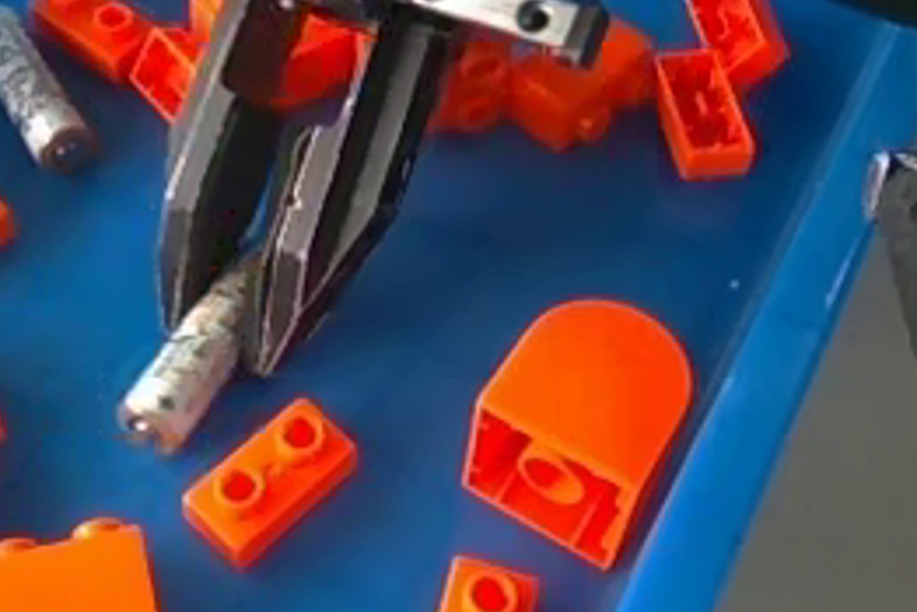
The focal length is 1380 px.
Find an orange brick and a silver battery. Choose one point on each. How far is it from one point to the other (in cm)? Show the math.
Orange brick: at (271, 484), depth ≈ 23.6 cm
Silver battery: at (36, 103), depth ≈ 29.0 cm
Difference in the image plane ≈ 8.4 cm
Depth difference = 29.0 - 23.6 = 5.4 cm
Total distance = √(difference in the image plane² + depth difference²) = √(8.4² + 5.4²) = 10.0 cm
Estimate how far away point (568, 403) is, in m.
0.222
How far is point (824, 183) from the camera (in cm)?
22.7
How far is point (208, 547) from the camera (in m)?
0.238
